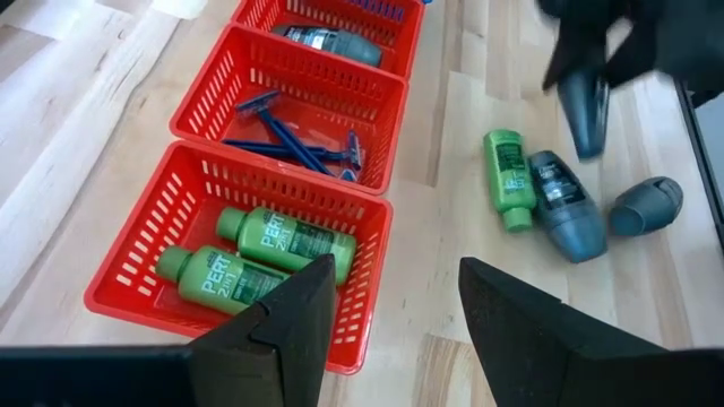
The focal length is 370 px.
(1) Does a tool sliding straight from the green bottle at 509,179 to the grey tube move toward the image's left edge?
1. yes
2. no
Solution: 1
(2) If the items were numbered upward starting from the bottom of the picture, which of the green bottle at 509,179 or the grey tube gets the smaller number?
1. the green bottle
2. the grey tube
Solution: 1
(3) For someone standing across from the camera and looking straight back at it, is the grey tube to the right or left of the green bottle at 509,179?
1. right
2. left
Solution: 1
